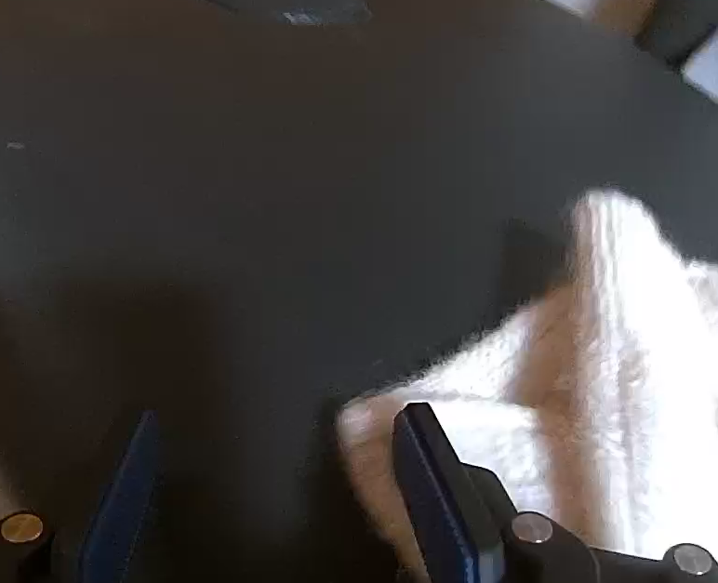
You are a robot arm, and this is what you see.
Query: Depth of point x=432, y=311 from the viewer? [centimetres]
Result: Close to 17.1 cm.
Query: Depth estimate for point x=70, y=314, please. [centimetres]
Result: The camera is 14.1 cm from point x=70, y=314.
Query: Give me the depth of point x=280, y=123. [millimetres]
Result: I'd estimate 226 mm.
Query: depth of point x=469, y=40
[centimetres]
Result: 33.9 cm.
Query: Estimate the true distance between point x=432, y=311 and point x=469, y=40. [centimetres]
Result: It comes to 24.1 cm.
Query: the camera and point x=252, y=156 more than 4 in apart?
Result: yes
